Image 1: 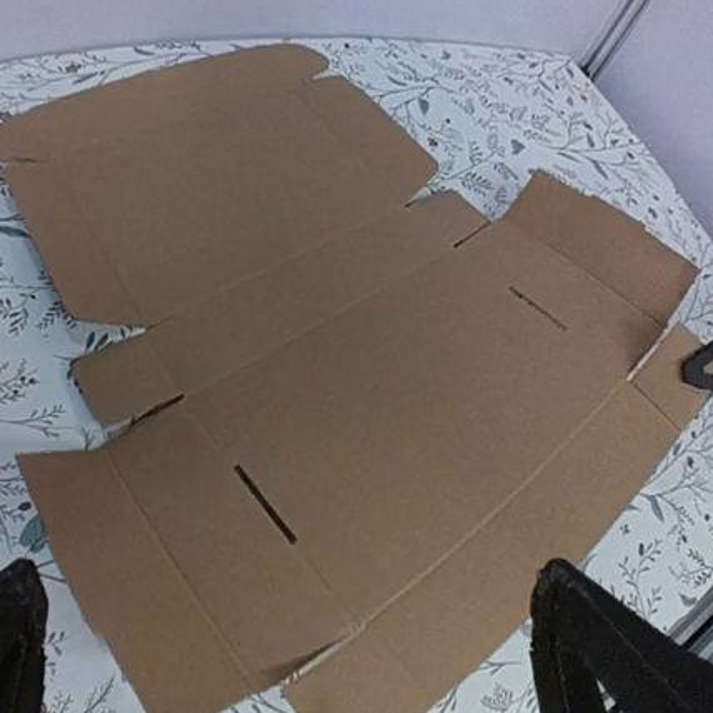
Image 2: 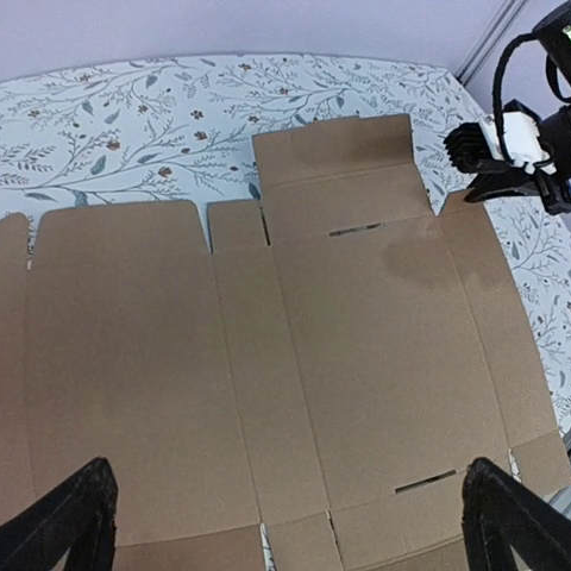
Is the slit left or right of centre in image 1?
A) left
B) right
A

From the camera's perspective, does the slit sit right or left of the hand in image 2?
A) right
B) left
A

